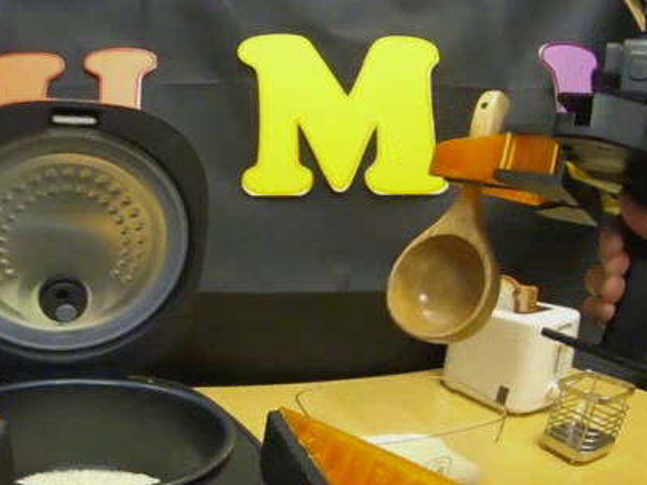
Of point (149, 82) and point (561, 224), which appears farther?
point (561, 224)

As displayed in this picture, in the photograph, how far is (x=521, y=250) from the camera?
2.789 ft

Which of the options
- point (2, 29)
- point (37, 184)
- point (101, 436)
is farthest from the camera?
point (2, 29)

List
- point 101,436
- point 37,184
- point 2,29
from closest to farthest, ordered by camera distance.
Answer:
point 37,184
point 101,436
point 2,29

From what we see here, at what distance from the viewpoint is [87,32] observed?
0.737m

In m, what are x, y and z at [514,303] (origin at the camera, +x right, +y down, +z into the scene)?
(0.291, 0.101, 0.717)

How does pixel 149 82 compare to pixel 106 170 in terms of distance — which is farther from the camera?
pixel 149 82

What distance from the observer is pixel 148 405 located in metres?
0.354

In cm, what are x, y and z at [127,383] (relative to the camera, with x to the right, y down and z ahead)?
(-14.4, 12.7, 36.0)

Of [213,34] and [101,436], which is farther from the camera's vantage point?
[213,34]

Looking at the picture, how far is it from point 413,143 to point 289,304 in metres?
0.352

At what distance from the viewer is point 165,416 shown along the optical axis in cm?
34.9

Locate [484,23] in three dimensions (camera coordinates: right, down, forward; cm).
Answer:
(32.3, -42.2, 81.4)

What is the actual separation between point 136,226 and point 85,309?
0.281 ft

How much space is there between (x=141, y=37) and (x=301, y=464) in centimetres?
83.3

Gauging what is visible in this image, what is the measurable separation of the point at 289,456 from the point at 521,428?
0.602m

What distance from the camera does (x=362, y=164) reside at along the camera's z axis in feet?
2.639

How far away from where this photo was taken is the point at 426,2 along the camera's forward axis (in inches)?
31.59

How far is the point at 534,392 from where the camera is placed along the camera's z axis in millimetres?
648

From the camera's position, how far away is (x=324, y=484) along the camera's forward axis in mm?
109

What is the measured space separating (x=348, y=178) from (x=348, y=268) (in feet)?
0.518

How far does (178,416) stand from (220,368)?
18.28 inches

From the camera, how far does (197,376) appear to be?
0.792m
